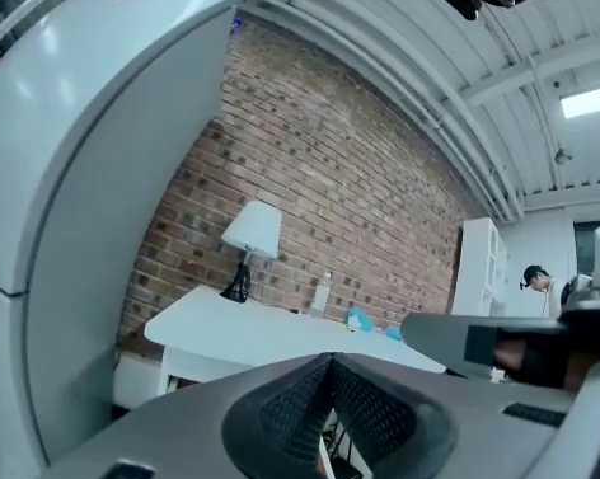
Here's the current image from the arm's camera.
What's the camera depth reading for the surface at <333, 347>?
(a) 701 millimeters
(b) 440 millimeters
(c) 276 millimeters
b
please estimate depth for the surface at <169, 167>
(a) 630 millimeters
(b) 299 millimeters
a
Which of these is closer to the viewer: the surface at <504, 242> or the surface at <225, 112>?
(a) the surface at <225, 112>
(b) the surface at <504, 242>
a
